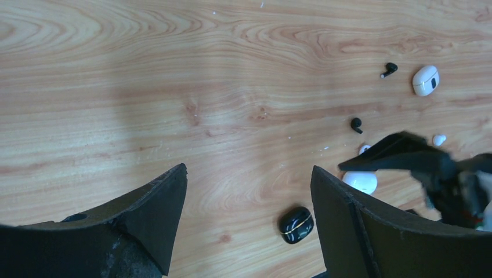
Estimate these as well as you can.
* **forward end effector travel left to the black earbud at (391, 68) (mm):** 272
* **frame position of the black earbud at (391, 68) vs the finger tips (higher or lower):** higher
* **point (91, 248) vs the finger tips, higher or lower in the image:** lower
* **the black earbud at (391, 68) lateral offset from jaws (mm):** right 233
